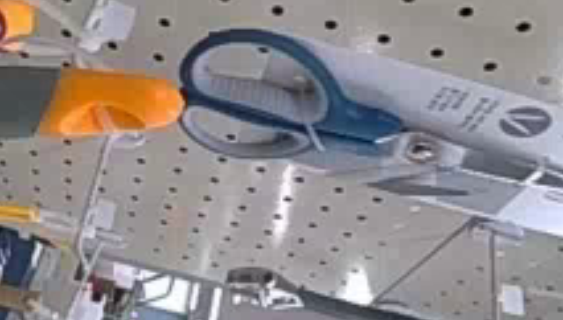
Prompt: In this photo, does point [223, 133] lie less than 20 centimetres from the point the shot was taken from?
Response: No.

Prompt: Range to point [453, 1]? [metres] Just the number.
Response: 0.289

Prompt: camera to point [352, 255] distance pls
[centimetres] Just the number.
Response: 50.8

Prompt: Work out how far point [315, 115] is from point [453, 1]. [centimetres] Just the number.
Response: 11.0

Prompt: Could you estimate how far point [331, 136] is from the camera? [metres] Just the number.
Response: 0.235

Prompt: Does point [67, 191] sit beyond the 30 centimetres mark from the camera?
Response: Yes.

